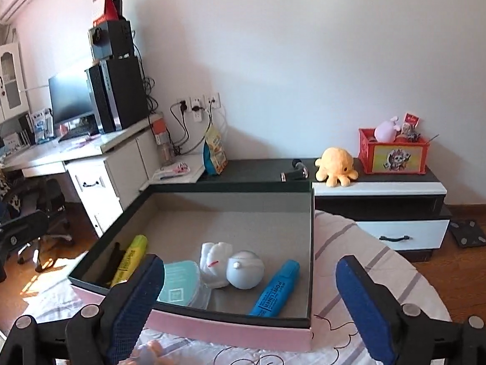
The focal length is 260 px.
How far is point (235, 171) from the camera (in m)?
1.339
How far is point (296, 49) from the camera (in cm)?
111.4
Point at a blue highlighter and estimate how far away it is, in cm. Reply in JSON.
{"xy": [274, 294], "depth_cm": 25.5}
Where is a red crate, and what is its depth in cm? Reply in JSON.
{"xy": [393, 154], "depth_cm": 105.8}
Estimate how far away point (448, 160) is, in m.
1.182
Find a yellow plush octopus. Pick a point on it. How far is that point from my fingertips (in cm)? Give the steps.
Where the fingertips would meet: at (250, 262), depth: about 12.9 cm
Yellow plush octopus: at (337, 164), depth: about 106.0 cm
Ahead = object depth - fingertip depth = 106.0 - 12.9 = 93.1 cm
Right of the fingertips: about 38.2 cm
Down from the fingertips: about -15.1 cm
Straight-line distance = sqrt(ahead^2 + right^2 + down^2) = sqrt(93.1^2 + 38.2^2 + (-15.1)^2) = 101.8 cm
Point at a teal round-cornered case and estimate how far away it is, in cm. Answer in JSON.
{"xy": [180, 281], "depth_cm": 25.9}
